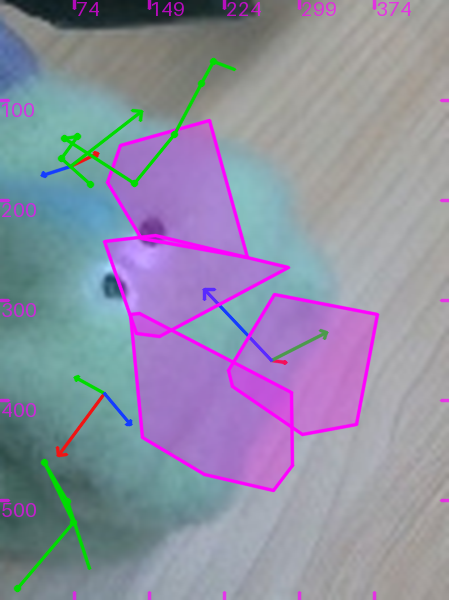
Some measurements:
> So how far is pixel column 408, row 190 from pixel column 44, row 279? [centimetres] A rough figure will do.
It's about 14 cm.
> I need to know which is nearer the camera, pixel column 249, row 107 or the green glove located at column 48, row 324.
That's the green glove located at column 48, row 324.
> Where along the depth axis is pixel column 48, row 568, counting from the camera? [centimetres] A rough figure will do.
17 cm from the camera.
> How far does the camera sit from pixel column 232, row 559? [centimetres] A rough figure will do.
It's 19 cm away.
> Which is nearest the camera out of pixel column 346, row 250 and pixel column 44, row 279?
The nearer one is pixel column 44, row 279.
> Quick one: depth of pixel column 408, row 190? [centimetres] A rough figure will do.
24 cm or so.
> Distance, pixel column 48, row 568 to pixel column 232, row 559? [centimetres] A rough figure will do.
Looks like 4 cm.
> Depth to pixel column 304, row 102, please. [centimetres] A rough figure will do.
Approximately 23 cm.
